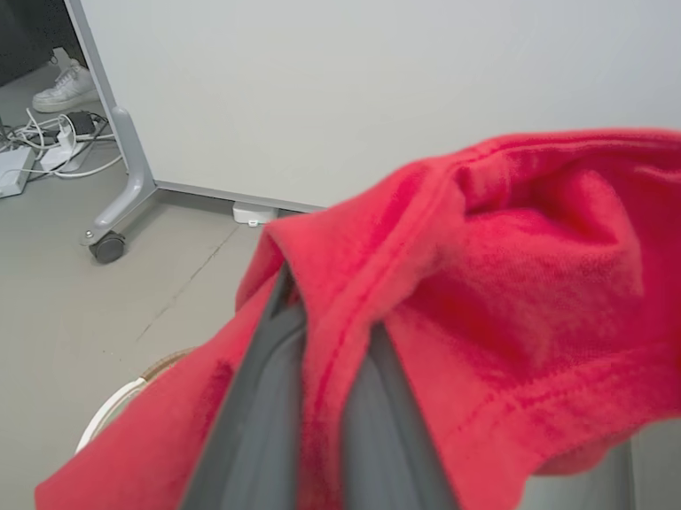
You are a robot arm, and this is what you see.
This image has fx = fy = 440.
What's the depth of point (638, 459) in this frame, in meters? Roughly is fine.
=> Around 0.41 meters.
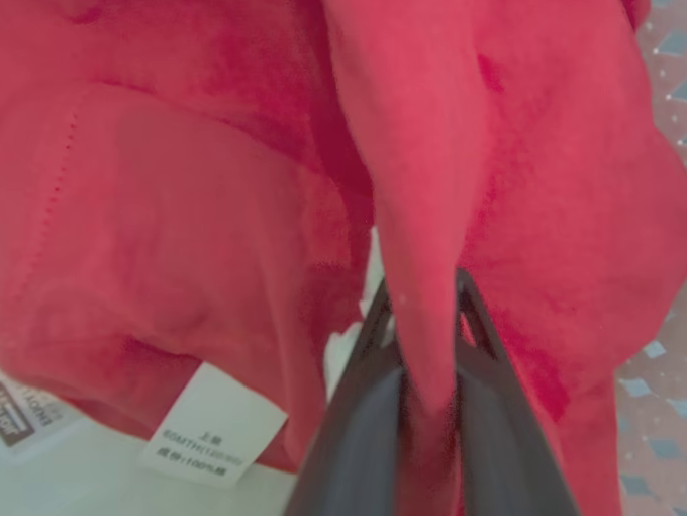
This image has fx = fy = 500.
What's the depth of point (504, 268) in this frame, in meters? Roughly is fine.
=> Around 0.10 meters.
